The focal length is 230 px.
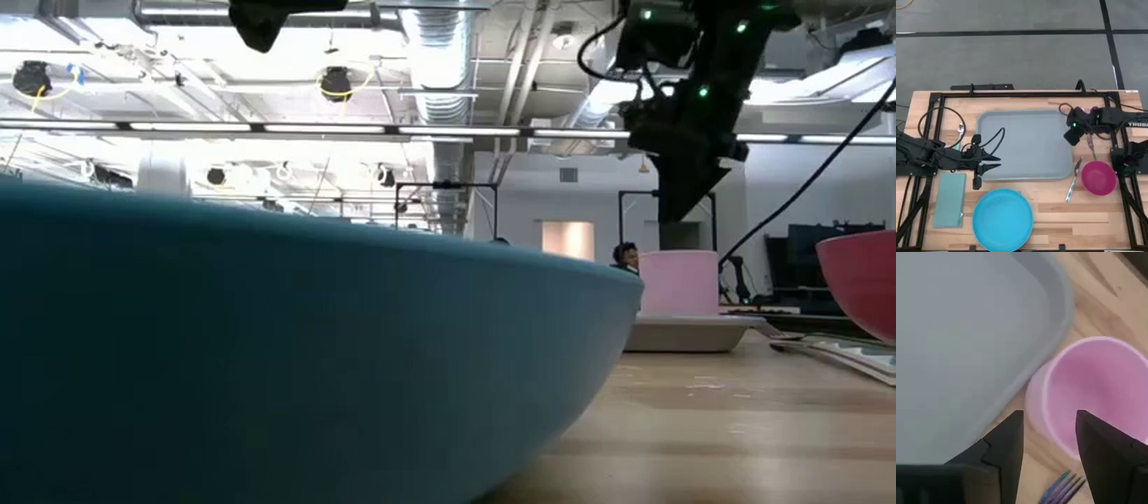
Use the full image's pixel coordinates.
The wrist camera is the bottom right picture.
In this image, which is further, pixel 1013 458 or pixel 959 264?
pixel 959 264

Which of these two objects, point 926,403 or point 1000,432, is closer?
point 1000,432

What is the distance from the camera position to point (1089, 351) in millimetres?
178

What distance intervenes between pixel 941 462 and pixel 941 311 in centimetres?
14.5

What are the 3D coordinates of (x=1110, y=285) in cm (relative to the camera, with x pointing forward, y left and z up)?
(26.4, -10.4, 10.8)

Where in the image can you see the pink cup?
(1105, 395)

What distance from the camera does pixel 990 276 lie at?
240 mm

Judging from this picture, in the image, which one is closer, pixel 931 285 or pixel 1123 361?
pixel 1123 361

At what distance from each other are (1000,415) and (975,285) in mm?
135

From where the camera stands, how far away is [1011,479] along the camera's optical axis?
74mm

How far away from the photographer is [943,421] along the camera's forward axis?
216 millimetres

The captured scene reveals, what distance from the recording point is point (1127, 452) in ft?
0.211

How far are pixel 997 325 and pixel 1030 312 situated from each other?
3.8 centimetres

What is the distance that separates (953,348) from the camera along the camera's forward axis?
0.226 metres

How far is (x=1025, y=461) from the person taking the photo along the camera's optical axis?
22.6cm

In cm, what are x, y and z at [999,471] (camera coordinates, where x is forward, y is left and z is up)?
(5.7, 0.6, -2.3)

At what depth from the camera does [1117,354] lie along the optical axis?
16.8 cm

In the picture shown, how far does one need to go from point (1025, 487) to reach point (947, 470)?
211mm
